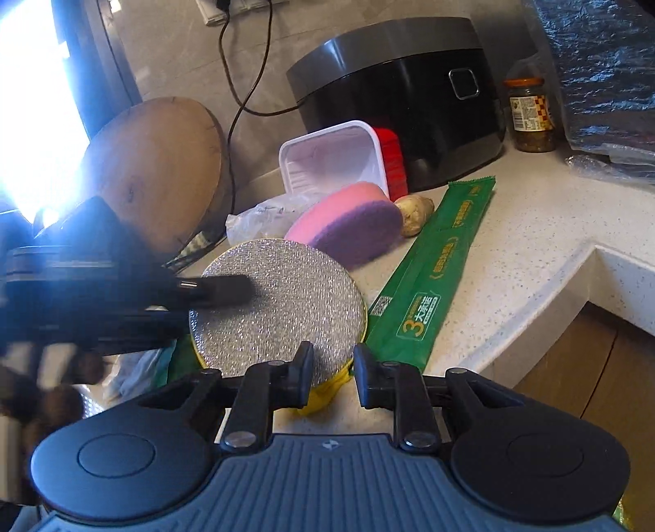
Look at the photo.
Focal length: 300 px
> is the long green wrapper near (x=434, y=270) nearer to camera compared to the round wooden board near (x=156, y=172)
Yes.
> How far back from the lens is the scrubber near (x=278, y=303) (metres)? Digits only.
0.161
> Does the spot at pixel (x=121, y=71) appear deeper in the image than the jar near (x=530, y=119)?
Yes.
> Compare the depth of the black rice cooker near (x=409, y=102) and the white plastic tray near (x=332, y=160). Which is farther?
white plastic tray
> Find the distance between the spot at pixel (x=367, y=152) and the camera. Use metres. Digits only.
0.317
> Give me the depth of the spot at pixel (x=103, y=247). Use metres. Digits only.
0.317
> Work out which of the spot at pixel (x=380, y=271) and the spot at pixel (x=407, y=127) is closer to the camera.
spot at pixel (x=380, y=271)
